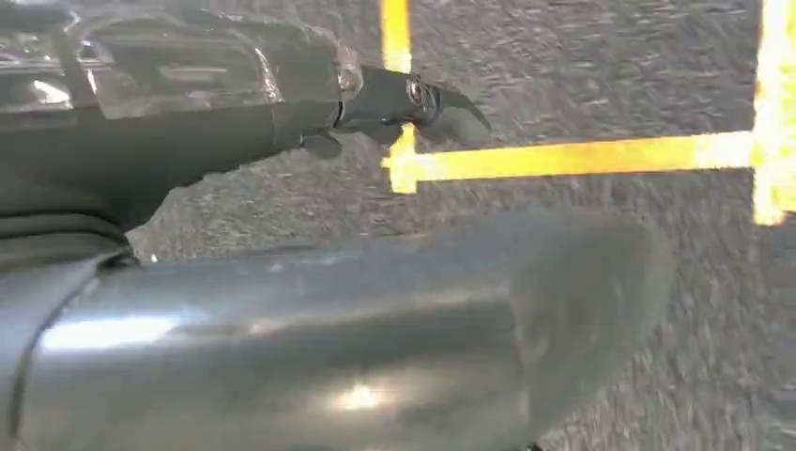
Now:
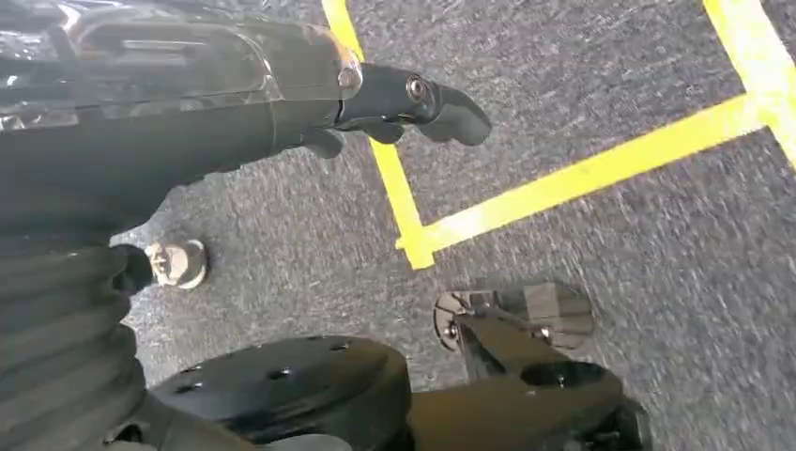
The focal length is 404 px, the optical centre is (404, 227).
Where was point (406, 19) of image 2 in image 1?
out of view
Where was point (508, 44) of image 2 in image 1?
out of view
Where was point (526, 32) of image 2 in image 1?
out of view
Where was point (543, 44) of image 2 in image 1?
out of view
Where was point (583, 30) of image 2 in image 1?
out of view
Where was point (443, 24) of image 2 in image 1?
out of view
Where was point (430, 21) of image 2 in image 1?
out of view
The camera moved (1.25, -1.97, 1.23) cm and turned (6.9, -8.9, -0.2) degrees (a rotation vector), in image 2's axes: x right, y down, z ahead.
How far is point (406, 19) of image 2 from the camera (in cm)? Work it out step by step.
Match in image 1: out of view, so can't triangulate
Depth by eye ≈ 42.6 cm
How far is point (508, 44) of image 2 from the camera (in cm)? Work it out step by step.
Match in image 1: out of view, so can't triangulate
Depth by eye ≈ 36.9 cm
